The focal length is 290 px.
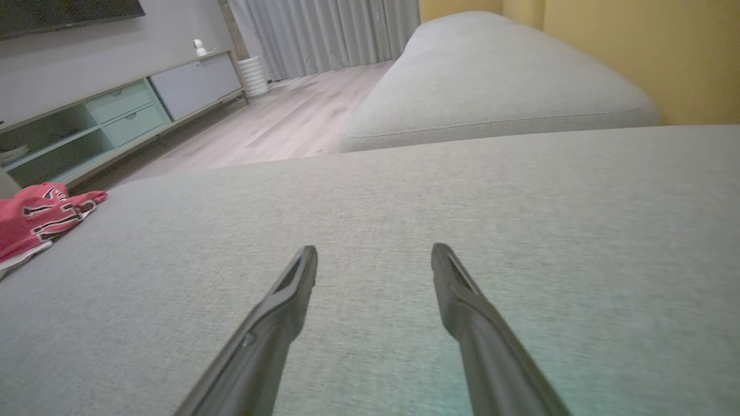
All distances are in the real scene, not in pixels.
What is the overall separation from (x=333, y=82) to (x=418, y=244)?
9.928 feet

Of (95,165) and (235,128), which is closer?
(95,165)

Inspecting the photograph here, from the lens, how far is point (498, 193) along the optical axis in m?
0.221

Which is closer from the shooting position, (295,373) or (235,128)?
(295,373)

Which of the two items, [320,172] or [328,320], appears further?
[320,172]

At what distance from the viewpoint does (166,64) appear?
7.641 feet

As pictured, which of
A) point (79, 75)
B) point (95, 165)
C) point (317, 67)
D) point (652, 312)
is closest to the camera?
point (652, 312)

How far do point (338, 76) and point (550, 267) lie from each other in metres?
3.336

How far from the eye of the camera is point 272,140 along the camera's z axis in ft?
5.700

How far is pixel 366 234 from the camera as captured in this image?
21.1 cm

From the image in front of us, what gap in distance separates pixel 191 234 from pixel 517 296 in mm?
275

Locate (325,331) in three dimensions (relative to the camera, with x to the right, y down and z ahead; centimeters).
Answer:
(-2.5, 5.5, 15.7)

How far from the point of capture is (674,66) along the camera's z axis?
1.406 feet

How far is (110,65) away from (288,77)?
6.644ft

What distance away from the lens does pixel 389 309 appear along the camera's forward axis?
0.158 m

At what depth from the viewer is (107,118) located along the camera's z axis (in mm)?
1650

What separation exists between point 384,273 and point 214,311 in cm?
11.4

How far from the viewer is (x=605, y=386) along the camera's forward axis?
112 millimetres

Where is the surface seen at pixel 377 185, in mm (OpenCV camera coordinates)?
(6, -44, 268)

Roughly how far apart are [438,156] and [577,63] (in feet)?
1.617

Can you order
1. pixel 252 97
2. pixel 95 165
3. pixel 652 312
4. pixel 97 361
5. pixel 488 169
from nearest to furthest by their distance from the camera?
pixel 652 312
pixel 97 361
pixel 488 169
pixel 95 165
pixel 252 97

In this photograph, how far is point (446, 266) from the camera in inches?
3.69

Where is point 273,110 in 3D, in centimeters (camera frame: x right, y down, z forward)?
(-81.0, -101.6, 237.9)
